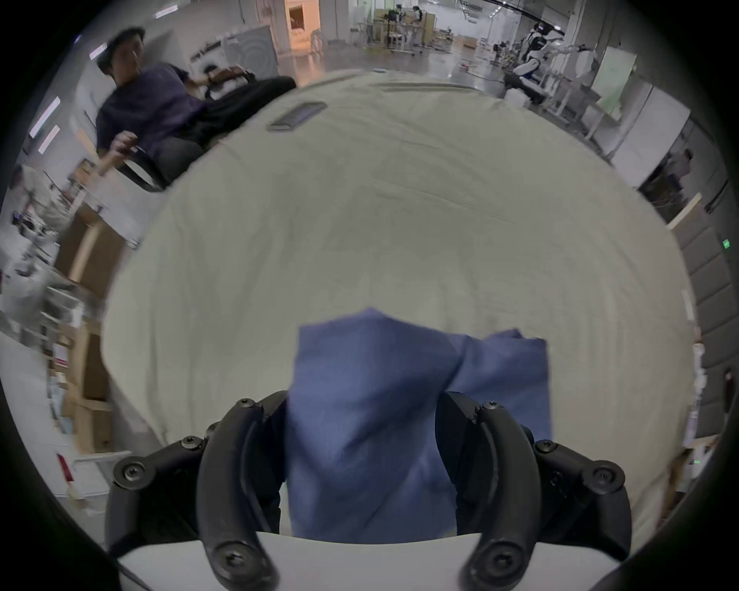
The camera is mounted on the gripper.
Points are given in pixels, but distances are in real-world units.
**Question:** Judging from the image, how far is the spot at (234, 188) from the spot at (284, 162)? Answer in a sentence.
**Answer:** My estimate is 3.7 inches.

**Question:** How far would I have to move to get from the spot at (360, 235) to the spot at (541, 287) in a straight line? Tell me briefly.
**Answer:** Somewhere around 9.2 inches.

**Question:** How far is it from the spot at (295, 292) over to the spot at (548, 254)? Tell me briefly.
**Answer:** Somewhere around 13.1 inches.

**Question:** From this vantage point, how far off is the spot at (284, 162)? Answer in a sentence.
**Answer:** The depth is 12.0 inches.

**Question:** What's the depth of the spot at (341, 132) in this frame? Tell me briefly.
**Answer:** Roughly 13.3 inches.

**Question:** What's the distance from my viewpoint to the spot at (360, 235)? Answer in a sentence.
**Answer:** The camera is 9.7 inches from the spot at (360, 235).

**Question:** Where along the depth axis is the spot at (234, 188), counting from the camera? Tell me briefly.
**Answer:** Depth: 11.5 inches.

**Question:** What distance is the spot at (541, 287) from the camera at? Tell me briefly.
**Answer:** Approximately 8.6 inches.

